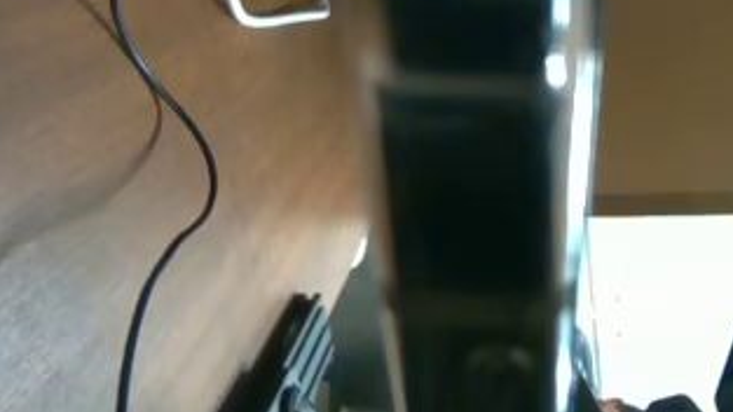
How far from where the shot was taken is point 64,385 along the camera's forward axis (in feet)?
1.357

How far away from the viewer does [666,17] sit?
80.4 cm

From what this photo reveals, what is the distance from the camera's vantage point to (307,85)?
2.410 feet

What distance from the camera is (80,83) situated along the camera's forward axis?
0.429m

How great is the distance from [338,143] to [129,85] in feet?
1.172

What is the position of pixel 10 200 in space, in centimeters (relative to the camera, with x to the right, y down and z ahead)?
(-15.7, -0.5, 38.2)

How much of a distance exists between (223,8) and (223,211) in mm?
149

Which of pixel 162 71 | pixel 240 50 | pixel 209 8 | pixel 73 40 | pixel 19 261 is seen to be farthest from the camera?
pixel 240 50

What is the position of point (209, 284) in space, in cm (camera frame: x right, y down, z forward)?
(-10.2, 5.1, 55.3)

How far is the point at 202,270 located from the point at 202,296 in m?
0.017

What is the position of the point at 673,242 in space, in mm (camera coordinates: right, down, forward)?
(1090, 137, 2597)

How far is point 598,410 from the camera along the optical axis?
7.7 centimetres

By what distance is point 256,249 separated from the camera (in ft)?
2.050

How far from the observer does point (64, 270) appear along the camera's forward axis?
1.366ft

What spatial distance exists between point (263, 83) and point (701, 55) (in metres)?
0.499

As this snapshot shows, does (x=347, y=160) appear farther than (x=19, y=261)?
Yes

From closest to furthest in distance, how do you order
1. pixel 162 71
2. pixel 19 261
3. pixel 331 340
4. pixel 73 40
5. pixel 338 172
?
pixel 19 261
pixel 73 40
pixel 162 71
pixel 331 340
pixel 338 172

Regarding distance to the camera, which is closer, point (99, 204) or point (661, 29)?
point (99, 204)

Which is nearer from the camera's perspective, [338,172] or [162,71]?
[162,71]

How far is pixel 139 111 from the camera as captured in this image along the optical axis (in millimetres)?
478

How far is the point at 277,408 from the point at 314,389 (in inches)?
3.20

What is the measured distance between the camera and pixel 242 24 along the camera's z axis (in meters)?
0.605

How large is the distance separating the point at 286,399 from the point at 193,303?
109 millimetres
